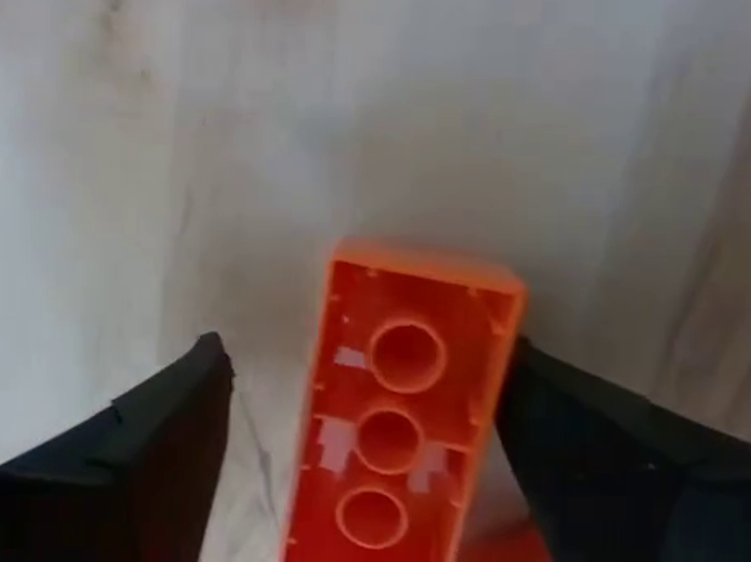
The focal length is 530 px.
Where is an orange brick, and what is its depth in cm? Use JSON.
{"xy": [404, 400], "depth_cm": 8.2}
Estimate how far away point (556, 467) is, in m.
0.081
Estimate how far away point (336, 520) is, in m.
0.086
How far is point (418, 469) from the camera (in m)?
0.084
